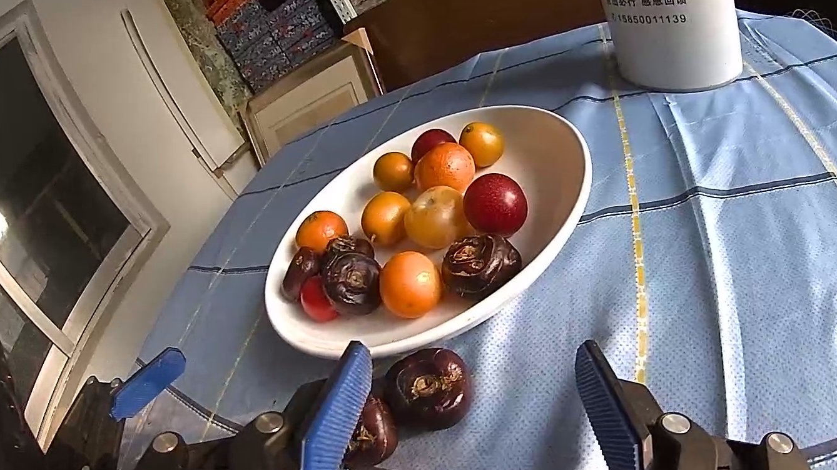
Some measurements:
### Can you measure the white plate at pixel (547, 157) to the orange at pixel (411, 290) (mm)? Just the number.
143

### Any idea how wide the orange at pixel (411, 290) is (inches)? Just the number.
1.4

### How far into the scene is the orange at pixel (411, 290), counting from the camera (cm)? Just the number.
20.3

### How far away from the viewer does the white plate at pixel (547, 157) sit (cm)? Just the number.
27.4

